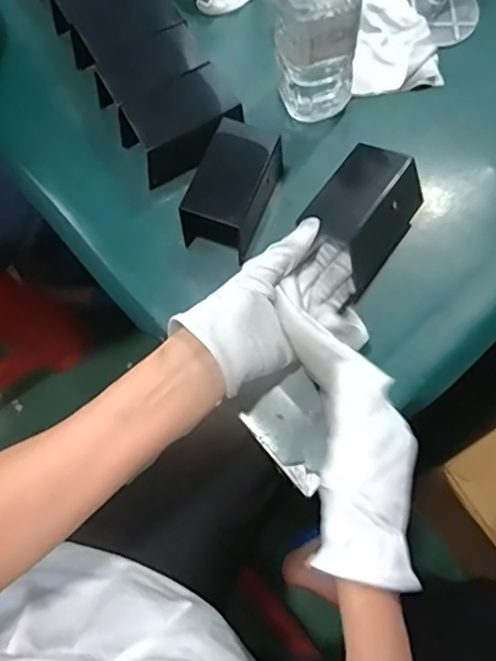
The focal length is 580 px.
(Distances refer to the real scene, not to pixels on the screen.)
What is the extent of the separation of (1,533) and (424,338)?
1.121 ft

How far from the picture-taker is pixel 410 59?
55.7 centimetres

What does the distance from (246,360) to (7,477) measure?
177 mm

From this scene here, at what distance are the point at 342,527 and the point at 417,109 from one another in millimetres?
399

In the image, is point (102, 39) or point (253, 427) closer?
point (253, 427)

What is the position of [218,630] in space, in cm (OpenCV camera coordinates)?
(-2.3, 23.9, 49.3)

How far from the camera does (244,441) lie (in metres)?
0.59

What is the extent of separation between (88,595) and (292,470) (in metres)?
0.19

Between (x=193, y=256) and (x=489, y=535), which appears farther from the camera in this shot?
(x=489, y=535)

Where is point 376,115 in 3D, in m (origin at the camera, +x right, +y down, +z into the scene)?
(0.125, -0.210, 0.551)

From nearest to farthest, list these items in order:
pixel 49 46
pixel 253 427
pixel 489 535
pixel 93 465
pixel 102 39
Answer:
pixel 93 465, pixel 253 427, pixel 102 39, pixel 49 46, pixel 489 535

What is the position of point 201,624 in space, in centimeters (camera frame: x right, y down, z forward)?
(-3.6, 22.9, 48.4)

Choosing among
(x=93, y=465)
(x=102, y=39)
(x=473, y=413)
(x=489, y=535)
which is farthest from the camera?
(x=473, y=413)

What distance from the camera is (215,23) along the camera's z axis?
0.60 meters

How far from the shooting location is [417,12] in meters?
0.57

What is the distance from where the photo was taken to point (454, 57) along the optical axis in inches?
22.06

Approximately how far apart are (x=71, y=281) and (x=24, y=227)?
1.187 ft

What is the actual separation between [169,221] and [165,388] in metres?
0.18

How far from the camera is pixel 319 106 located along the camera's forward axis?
0.53 m

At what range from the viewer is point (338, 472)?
0.37m

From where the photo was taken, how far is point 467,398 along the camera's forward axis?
117.4cm

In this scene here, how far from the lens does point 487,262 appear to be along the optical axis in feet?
1.68

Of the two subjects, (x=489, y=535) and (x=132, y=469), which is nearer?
(x=132, y=469)
